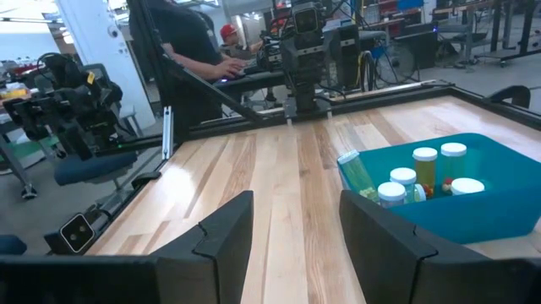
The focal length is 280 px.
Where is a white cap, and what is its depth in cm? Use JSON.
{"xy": [465, 186], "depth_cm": 26.4}
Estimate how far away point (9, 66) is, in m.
3.25
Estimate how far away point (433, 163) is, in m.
0.33
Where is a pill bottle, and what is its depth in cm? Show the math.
Location: (391, 190)
Edge pixels: (378, 194), (405, 194)
Size in pixels = 405 − 378 = 27 px
Physical size ≈ 2.7 cm
Distance = focal length × physical size ÷ size in pixels = 280 × 2.7 ÷ 27 = 28.0 cm
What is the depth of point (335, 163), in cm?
49.6
